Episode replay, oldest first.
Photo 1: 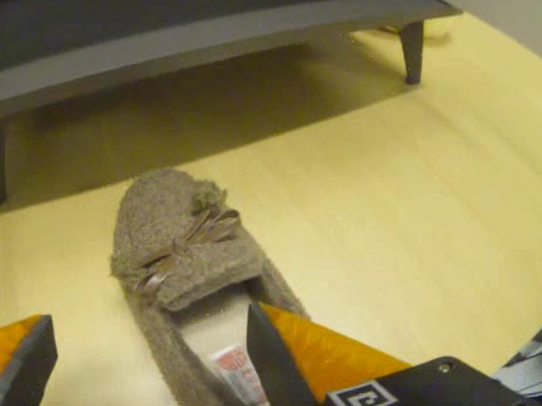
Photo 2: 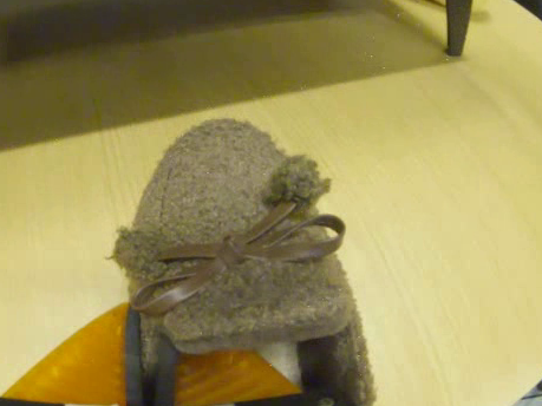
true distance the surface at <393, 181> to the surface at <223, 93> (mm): 124
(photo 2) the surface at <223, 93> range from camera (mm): 232
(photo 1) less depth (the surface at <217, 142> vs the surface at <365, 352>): surface at <365, 352>
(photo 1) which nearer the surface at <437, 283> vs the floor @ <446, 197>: surface at <437, 283>
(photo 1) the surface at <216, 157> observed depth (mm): 286
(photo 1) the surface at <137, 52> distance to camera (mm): 193
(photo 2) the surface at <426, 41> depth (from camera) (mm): 322
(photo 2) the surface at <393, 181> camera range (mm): 219
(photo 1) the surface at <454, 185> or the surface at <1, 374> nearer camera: surface at <1, 374>
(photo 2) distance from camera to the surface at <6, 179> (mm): 170
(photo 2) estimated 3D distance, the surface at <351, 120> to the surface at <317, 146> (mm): 38
